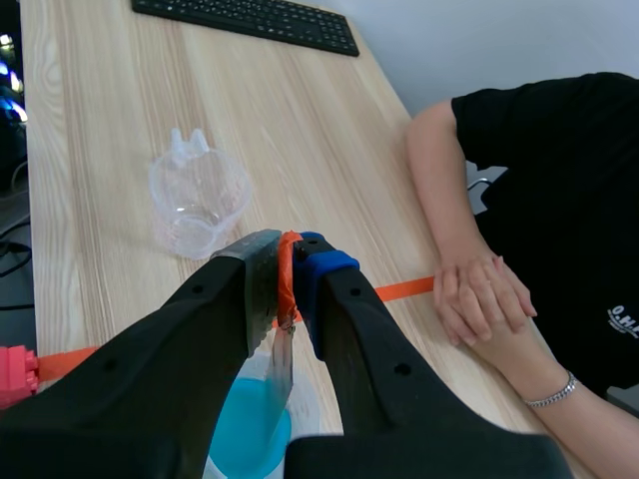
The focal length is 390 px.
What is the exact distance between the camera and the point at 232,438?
1.049 feet

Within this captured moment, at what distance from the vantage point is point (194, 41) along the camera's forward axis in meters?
0.609

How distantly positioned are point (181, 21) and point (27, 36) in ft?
0.722

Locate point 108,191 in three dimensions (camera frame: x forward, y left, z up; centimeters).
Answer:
(41.7, 23.4, 5.0)

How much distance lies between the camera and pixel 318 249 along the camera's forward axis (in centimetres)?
11.3

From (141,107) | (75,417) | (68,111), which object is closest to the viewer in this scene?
(75,417)

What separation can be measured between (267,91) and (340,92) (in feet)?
0.481

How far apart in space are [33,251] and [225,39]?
1.509 feet

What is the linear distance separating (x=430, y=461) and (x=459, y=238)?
0.524 meters

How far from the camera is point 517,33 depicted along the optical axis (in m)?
0.739

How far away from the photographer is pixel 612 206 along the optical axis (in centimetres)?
51.6

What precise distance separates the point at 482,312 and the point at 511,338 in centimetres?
4.9

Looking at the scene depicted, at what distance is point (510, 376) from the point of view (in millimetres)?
477

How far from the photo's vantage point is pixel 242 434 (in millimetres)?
324

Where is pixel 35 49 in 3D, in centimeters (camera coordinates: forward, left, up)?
(47.8, 36.0, 23.3)

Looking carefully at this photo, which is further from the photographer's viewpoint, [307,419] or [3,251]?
[3,251]

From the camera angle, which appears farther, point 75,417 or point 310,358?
point 310,358

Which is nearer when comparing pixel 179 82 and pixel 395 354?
pixel 395 354

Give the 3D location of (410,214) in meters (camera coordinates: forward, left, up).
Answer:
(0.595, -0.129, 0.035)

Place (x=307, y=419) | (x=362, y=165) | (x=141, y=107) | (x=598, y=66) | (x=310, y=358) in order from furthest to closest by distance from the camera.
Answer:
(x=598, y=66) → (x=362, y=165) → (x=141, y=107) → (x=310, y=358) → (x=307, y=419)

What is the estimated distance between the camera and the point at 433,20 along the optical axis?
791mm

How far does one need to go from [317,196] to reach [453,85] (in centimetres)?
51.5

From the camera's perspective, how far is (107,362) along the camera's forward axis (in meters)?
0.064
